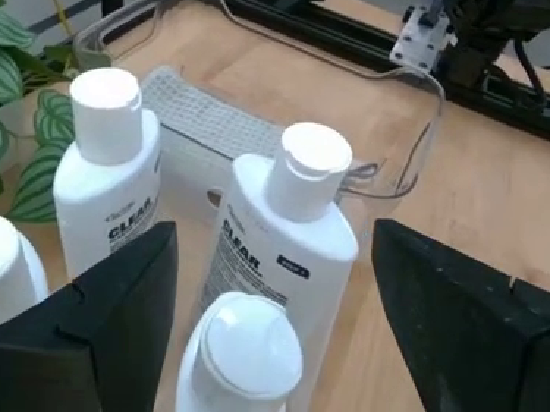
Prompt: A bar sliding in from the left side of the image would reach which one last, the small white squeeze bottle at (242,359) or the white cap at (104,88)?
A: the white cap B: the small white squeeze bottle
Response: B: the small white squeeze bottle

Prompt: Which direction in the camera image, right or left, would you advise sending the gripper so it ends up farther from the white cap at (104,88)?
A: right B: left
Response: A: right

